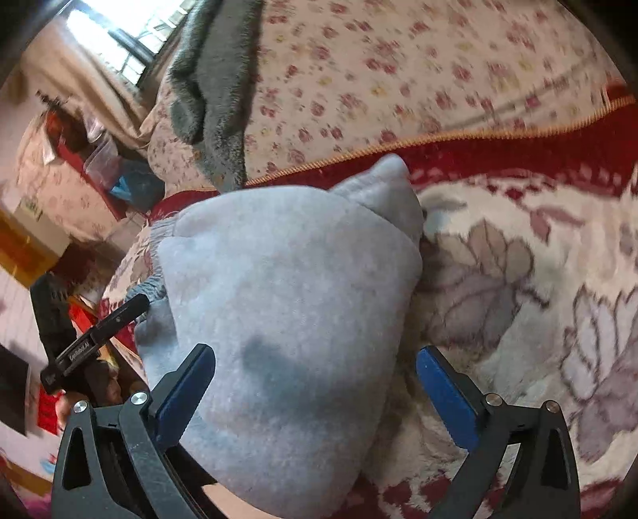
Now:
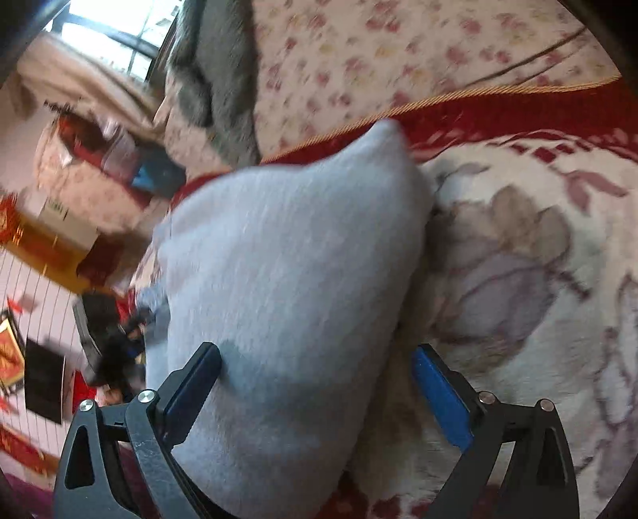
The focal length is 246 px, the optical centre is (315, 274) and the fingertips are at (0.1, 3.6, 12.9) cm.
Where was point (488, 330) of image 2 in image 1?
[469, 335]
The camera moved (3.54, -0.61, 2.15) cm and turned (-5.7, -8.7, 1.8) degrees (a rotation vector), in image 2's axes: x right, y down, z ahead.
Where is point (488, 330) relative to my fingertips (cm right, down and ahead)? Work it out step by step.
Same point in image 1: (469, 335)
Lens distortion: large, but it mostly cancels out here
With the camera's turn undone = (469, 335) rotated by (5.7, 8.7, -1.8) degrees = (525, 309)
Parallax in x = 525 - 488 = 37 px
Pixels from centre = 525 - 315 = 210 px
Depth = (focal length · move right - pixels from centre · move ahead) / parallax = (246 · 3.54 - 210 · 2.15) / 37 = (870.84 - 451.5) / 37 = 419.34 / 37 = 11.3 cm
Right of the camera ≈ 10.0 cm
Down from the camera ≈ 3.2 cm
Offset = (right, down, depth) - fingertips = (10.0, 3.2, 11.3) - (0.1, 3.6, 12.9) = (9.9, -0.4, -1.6) cm
Between the fingers? no
